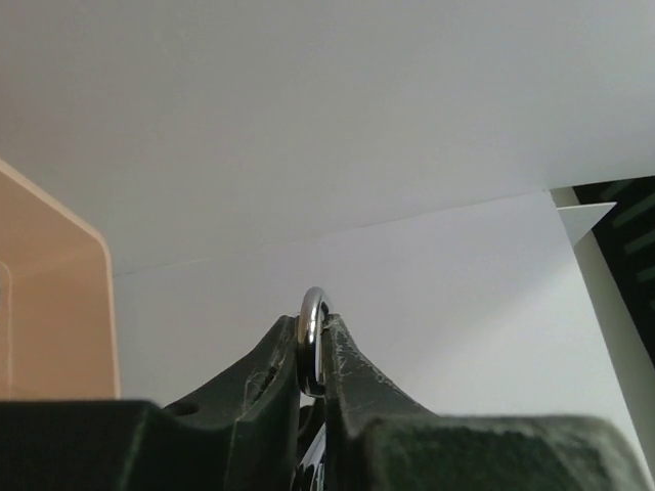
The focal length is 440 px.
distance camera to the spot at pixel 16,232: 0.432 m.
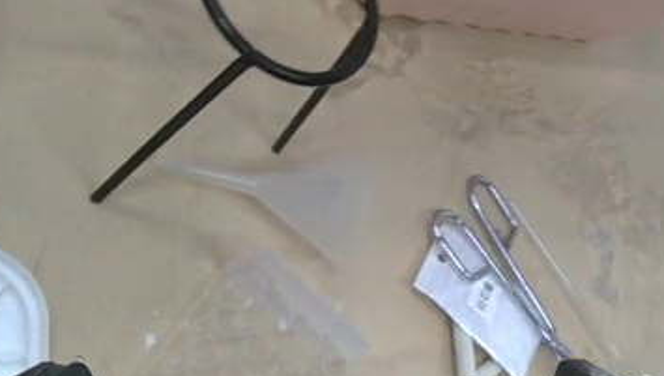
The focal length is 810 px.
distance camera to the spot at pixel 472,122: 0.537 m.
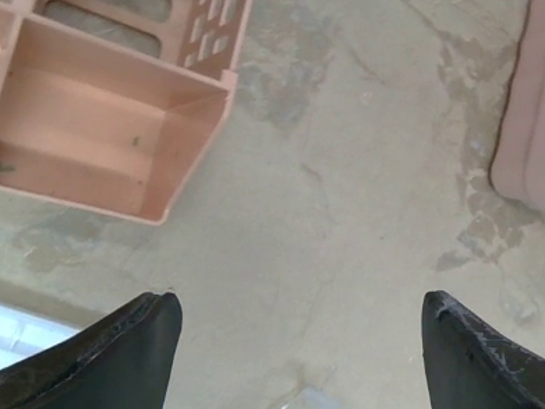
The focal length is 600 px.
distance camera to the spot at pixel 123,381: 0.111 m.
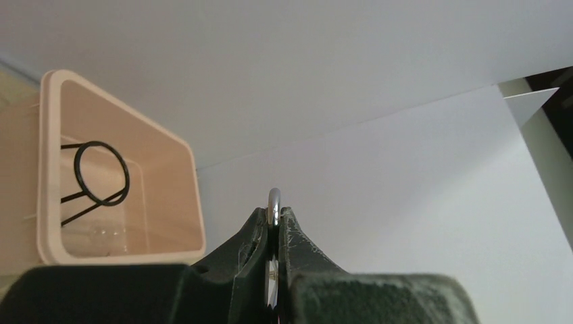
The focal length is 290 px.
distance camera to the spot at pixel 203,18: 0.407 m.
